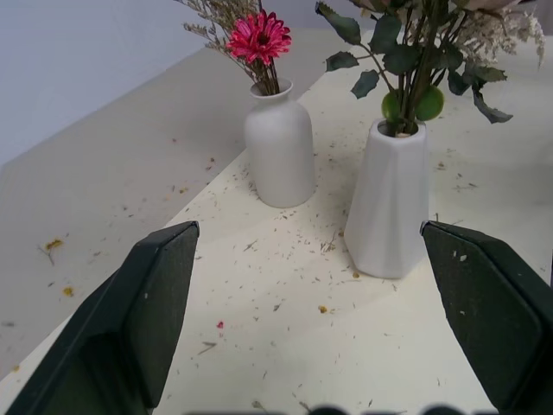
the cone vase at pixel (390,198), width
[A] 2.0 centimeters
[B] 6.0 centimeters
[C] 3.5 centimeters
-> [B]
Between the cone vase at pixel (390,198) and the round vase at pixel (278,143), what's the distance?
[A] 27.0 centimeters
[B] 7.1 centimeters
[C] 13.8 centimeters
-> [C]
How far away does the round vase at pixel (278,143) sit from the point where this was shot?
[A] 34.9 centimeters
[B] 21.4 centimeters
[C] 13.2 centimeters
-> [A]
